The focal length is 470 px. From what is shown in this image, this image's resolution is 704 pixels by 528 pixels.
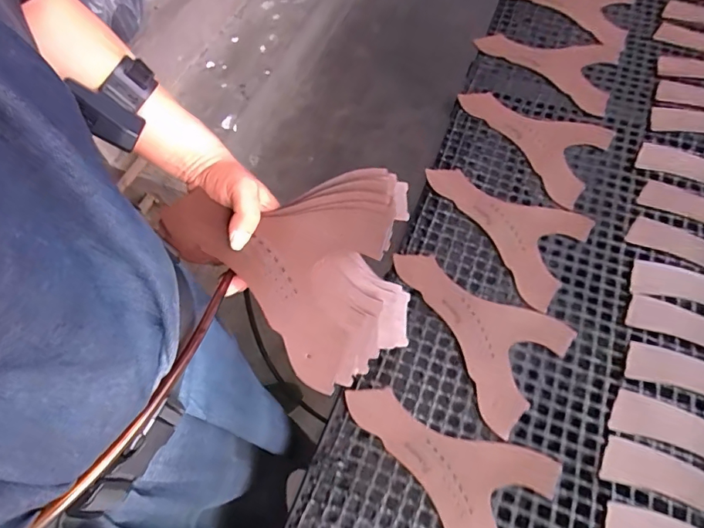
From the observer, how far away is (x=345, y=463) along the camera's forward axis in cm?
51.0

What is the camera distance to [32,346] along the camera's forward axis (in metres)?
0.157

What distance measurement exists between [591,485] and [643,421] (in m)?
0.095

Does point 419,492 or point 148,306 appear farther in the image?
point 419,492

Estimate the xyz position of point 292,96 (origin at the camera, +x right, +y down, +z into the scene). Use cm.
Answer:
(-21.7, -59.6, 167.1)

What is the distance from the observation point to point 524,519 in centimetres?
48.8

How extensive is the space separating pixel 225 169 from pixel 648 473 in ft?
1.715

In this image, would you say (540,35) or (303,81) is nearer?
(540,35)

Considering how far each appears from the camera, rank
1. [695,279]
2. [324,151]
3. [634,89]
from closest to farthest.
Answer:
1. [695,279]
2. [634,89]
3. [324,151]

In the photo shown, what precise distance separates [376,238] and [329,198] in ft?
0.184

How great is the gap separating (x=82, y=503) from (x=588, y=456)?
0.486 m

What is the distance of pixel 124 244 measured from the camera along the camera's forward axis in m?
0.245

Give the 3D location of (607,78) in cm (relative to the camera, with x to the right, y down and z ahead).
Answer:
(41.1, -30.2, 81.3)

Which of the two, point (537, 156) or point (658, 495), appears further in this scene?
point (537, 156)

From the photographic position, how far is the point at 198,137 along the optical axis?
1.427 feet

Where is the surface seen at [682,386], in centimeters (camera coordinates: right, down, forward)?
(36.4, 13.6, 56.6)

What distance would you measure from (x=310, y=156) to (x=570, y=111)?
95.6 cm

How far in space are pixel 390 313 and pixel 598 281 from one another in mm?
339

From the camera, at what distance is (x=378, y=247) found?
41.0 centimetres

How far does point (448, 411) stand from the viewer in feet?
1.784

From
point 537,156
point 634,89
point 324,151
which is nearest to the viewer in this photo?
point 537,156

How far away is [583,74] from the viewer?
803mm

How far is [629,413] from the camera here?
54.8 centimetres
